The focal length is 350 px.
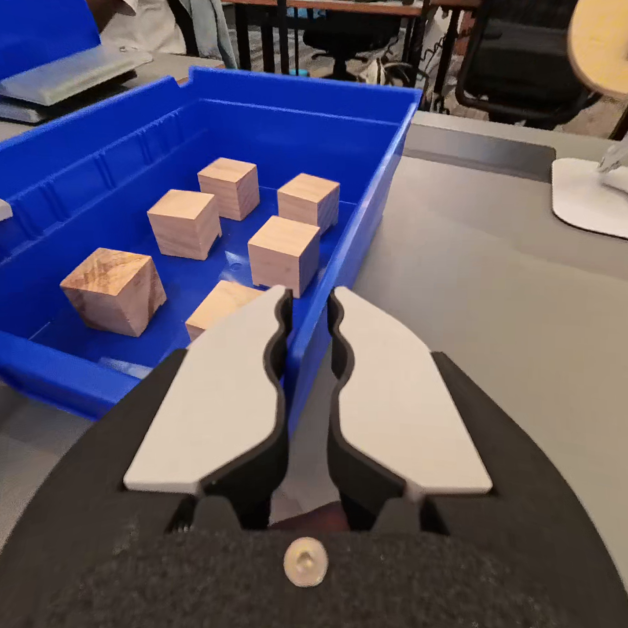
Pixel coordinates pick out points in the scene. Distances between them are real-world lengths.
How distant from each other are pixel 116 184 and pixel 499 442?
300mm

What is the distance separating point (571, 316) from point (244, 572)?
28.9 cm

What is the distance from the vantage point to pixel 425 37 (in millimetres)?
2230

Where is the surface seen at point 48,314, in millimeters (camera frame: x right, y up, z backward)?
(-177, -1, -234)

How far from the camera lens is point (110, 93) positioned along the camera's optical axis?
0.512 meters

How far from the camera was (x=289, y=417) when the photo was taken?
13.9 cm

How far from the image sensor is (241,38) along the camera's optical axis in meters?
2.512

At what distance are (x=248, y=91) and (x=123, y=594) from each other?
365 millimetres

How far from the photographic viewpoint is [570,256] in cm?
30.9

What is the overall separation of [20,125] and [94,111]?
0.936ft

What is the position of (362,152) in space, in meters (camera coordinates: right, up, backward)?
(0.043, 0.143, -0.316)

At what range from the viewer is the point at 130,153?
0.278m

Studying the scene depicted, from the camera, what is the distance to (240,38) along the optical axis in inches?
98.90

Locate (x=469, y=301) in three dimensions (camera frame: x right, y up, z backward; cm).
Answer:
(11.7, 0.9, -26.8)

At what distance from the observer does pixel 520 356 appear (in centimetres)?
23.2

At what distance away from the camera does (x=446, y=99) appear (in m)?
2.711

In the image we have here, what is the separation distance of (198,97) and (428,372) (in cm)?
35.7

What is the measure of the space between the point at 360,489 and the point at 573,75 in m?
1.831
